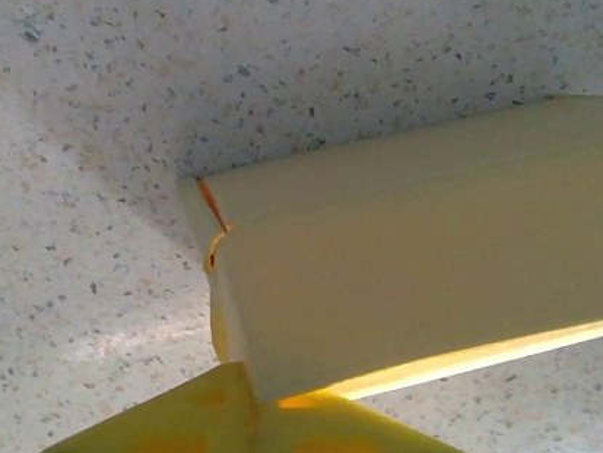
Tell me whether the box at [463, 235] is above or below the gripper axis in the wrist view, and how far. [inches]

up by 0.6 in

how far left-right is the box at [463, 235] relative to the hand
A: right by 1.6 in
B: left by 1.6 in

A

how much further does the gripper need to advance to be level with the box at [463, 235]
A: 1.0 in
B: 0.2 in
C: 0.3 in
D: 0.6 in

A

